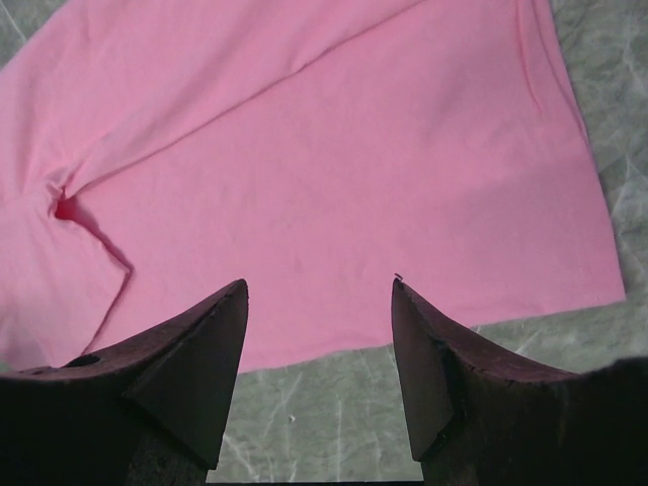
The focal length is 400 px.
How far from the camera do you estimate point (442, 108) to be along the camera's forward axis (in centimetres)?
24.1

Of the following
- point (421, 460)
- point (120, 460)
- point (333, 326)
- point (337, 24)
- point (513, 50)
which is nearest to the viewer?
point (120, 460)

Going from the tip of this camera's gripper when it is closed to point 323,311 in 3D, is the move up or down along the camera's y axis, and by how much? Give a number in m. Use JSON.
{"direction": "down", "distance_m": 0.037}

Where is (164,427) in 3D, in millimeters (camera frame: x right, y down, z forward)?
(-33, 36, 77)

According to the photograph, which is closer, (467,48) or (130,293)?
(467,48)

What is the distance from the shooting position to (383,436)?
0.333 metres

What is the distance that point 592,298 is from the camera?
246mm

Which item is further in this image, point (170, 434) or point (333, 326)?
point (333, 326)

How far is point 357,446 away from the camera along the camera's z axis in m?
0.345

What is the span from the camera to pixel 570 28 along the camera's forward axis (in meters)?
0.209

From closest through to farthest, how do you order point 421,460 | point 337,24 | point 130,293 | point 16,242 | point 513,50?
point 421,460
point 513,50
point 337,24
point 130,293
point 16,242

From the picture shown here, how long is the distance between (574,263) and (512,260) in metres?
0.035

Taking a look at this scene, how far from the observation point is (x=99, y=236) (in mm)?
369

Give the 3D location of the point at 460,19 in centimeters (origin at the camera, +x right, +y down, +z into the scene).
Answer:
(7.3, -12.6, 22.4)

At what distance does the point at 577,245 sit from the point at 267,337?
24.1 cm

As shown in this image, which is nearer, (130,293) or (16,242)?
(130,293)

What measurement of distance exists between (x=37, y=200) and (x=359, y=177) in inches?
12.53

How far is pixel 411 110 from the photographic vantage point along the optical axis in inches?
9.75

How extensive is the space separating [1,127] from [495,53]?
42.7 centimetres

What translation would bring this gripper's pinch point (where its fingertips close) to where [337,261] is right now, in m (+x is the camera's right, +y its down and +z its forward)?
(0.010, -0.003, 0.147)

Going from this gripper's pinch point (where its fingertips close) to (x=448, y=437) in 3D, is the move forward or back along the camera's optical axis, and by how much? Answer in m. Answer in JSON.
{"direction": "back", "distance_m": 0.075}

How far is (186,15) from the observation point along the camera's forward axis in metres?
0.276

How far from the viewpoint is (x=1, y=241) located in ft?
1.375

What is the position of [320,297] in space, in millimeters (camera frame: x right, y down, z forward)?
(-9, 44, 311)

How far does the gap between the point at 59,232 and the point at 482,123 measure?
38.8 centimetres

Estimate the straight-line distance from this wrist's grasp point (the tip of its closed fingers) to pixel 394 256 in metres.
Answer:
0.141

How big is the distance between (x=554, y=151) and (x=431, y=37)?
9.7 centimetres
